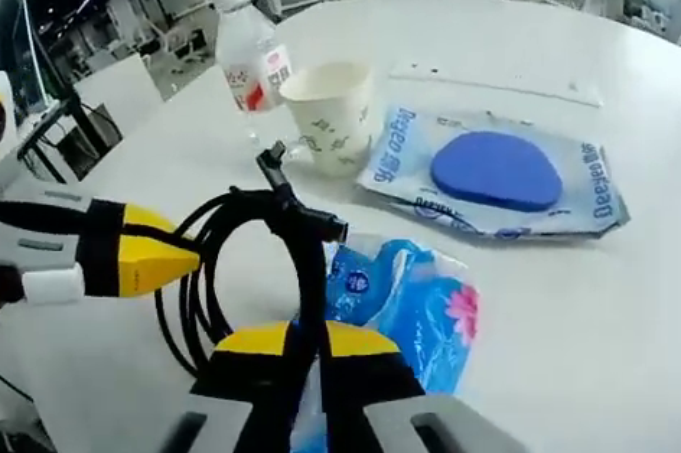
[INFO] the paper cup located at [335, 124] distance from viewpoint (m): 0.23
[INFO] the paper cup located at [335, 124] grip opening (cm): 6
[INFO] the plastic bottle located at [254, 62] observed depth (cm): 24
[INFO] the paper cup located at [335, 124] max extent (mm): 99
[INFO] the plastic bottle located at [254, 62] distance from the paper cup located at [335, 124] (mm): 88
